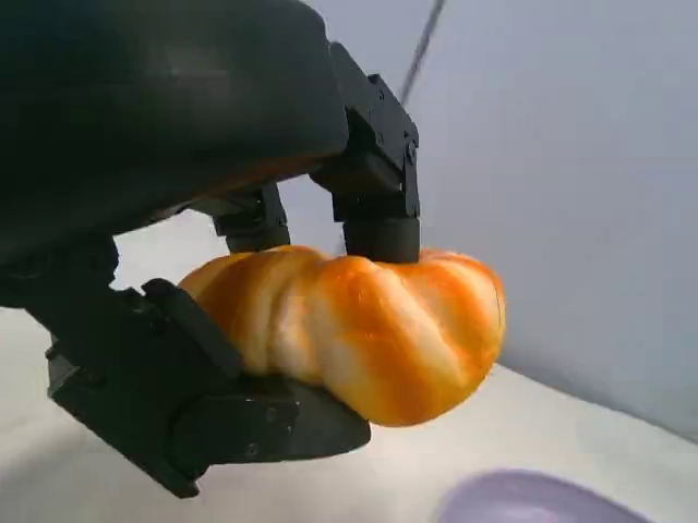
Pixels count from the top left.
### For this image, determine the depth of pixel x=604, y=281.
41.3 centimetres

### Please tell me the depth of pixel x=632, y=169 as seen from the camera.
38.2 centimetres

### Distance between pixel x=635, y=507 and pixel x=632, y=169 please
27.7 centimetres

